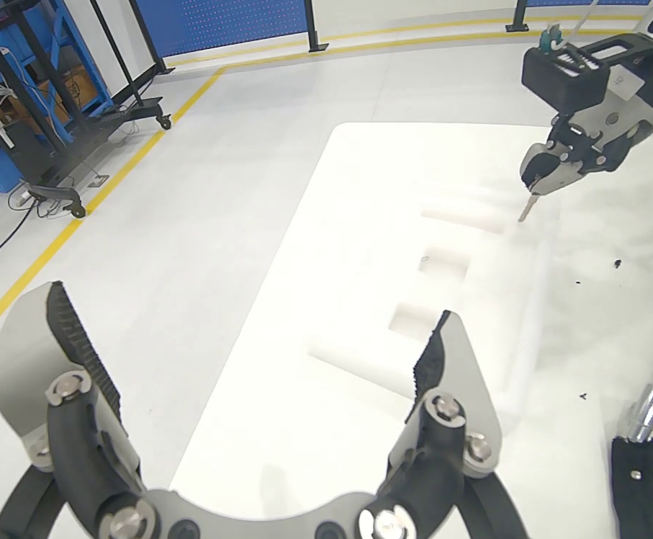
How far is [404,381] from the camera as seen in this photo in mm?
329

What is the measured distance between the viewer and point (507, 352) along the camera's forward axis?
34.2 centimetres

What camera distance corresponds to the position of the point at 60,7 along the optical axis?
2.121m

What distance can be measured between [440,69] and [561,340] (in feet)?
7.918

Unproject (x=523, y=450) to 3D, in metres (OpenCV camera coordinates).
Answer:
(0.173, 0.157, 0.316)

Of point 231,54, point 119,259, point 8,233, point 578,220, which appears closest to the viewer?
point 578,220

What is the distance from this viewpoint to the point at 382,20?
283.8cm

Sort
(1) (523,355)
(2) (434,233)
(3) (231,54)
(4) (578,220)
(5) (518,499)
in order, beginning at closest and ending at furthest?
1. (5) (518,499)
2. (1) (523,355)
3. (2) (434,233)
4. (4) (578,220)
5. (3) (231,54)

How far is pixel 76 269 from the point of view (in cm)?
142.5

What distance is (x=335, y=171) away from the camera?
24.50 inches

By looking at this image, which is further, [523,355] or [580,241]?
[580,241]

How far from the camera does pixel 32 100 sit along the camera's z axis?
1.755 metres

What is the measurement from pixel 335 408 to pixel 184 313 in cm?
100.2

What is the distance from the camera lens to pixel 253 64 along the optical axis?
2984mm

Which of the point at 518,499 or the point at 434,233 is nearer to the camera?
the point at 518,499

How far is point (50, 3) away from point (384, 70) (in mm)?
2348

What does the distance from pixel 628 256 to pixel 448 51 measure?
2.570m

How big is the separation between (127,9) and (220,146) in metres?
2.116

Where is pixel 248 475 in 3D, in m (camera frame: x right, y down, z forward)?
(-0.069, 0.190, 0.295)

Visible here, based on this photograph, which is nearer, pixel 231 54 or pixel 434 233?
pixel 434 233

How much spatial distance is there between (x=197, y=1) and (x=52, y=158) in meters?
1.926

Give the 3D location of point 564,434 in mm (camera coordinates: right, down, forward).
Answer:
(212, 146, 325)

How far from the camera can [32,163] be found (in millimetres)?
1677
